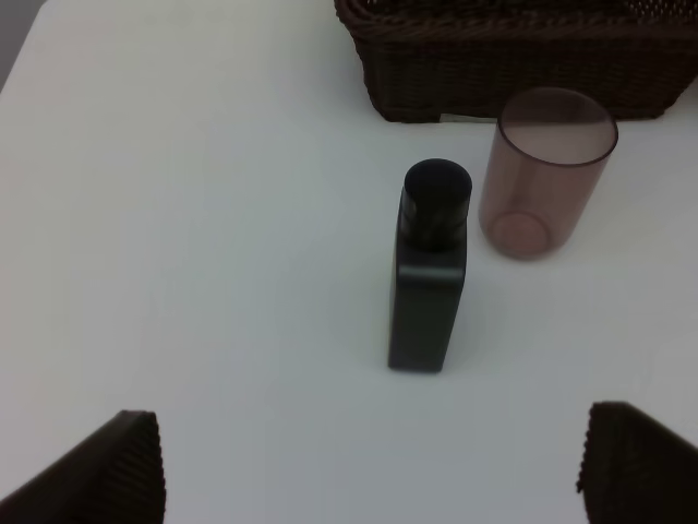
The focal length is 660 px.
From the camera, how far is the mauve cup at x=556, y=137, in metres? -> Approximately 0.400 m.
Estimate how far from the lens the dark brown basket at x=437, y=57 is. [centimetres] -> Approximately 44.5 cm.
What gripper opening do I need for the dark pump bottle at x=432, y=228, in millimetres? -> Approximately 34 mm.
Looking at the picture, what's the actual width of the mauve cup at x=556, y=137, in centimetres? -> Approximately 6.3 cm.
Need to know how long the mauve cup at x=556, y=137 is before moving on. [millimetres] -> Approximately 106 mm.
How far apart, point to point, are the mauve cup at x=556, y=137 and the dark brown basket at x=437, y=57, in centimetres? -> Approximately 10.1 cm.
